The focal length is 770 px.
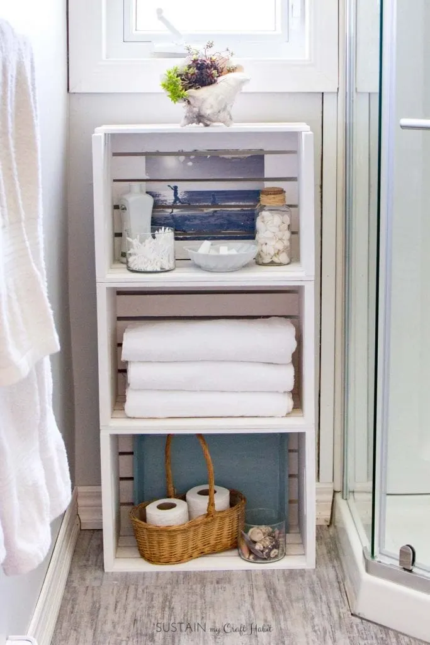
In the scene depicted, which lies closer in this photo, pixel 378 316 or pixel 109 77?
pixel 378 316

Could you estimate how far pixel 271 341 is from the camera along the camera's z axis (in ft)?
6.15

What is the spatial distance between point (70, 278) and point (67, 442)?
442mm

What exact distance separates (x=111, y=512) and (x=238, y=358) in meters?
0.51

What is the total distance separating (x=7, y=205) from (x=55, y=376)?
1.00 meters

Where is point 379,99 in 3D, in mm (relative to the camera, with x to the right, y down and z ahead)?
(339, -459, 1597)

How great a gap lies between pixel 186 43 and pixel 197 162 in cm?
34

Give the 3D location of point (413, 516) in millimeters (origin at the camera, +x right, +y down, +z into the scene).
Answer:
(446, 437, 1741)

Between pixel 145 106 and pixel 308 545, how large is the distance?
1.21 metres

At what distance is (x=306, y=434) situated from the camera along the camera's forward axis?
1894 mm

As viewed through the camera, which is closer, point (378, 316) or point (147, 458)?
point (378, 316)

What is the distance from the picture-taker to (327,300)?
210 centimetres

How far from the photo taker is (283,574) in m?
1.94

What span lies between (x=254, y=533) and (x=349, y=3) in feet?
4.46

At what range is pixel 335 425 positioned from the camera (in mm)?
2166

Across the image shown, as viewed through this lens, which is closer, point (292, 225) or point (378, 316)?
point (378, 316)

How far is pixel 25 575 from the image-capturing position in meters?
1.50

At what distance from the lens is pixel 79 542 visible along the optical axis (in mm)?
2123

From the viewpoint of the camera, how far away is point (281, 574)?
6.36ft

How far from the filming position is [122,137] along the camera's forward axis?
6.69 ft

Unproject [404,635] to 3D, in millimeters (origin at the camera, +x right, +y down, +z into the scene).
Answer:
(413, 682, 1685)
